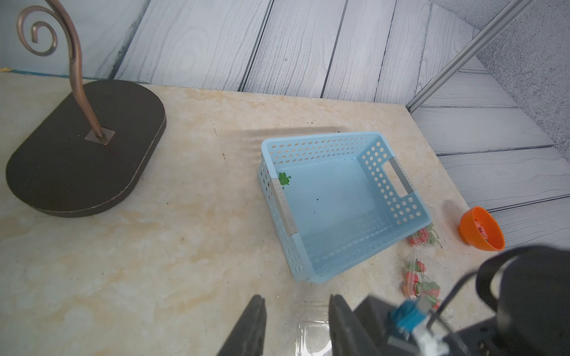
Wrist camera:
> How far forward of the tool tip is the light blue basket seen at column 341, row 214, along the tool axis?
about 10.5 inches
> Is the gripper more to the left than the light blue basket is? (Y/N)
Y
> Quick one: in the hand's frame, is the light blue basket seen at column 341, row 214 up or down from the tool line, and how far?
5.6 inches down
